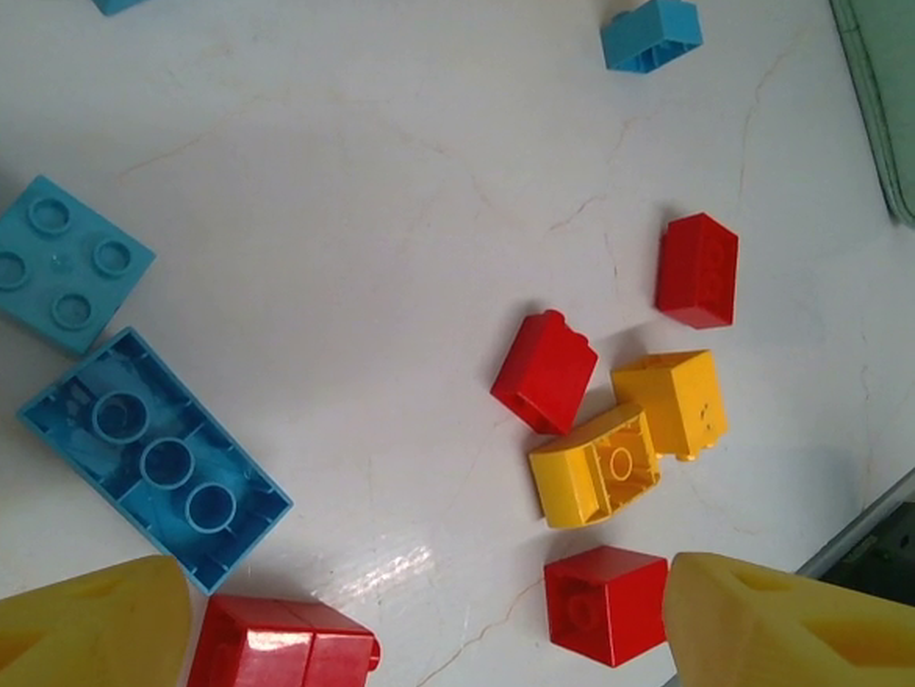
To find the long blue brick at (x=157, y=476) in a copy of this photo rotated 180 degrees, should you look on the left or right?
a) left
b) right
b)
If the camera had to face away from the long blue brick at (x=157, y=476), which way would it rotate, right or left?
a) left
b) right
b)
